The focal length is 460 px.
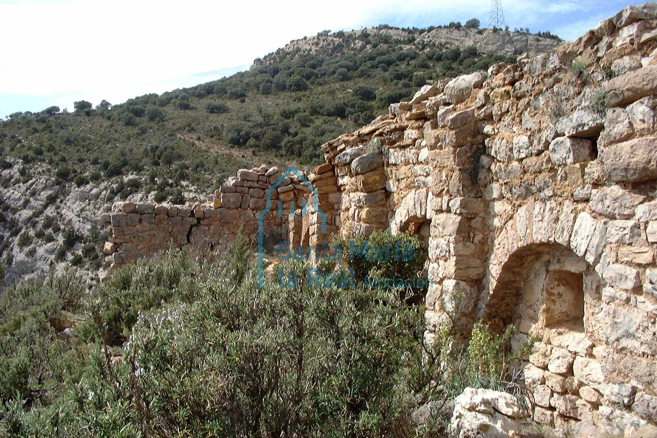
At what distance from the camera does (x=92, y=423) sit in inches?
109

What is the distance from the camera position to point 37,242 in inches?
748

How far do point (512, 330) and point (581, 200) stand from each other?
1.49 metres

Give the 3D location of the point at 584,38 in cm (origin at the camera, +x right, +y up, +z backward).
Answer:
(192, 135, -345)

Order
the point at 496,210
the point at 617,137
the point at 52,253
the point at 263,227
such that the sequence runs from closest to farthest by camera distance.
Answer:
the point at 617,137 < the point at 496,210 < the point at 263,227 < the point at 52,253

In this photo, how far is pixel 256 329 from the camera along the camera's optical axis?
10.3 ft

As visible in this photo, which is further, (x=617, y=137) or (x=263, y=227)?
(x=263, y=227)

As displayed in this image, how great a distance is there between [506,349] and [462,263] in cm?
89

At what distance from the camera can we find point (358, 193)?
21.8 feet

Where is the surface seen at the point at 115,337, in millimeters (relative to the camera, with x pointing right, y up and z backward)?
(-2977, -1655, -6434)

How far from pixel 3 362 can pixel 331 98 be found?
26689mm

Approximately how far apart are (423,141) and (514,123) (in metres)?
1.52

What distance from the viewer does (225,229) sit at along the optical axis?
11375 millimetres

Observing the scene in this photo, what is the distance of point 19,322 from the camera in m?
7.05

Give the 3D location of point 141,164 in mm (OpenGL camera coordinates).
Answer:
(-8780, 2539, -21562)

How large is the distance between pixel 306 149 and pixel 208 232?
1173 cm

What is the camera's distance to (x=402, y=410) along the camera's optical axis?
3.06 m

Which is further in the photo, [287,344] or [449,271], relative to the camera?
[449,271]

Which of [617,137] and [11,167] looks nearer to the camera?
[617,137]

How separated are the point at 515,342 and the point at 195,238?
335 inches

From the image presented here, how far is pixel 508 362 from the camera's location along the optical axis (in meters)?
4.18

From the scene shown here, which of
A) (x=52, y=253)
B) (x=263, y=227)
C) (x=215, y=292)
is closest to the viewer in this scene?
(x=215, y=292)

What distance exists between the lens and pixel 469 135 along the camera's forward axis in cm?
460
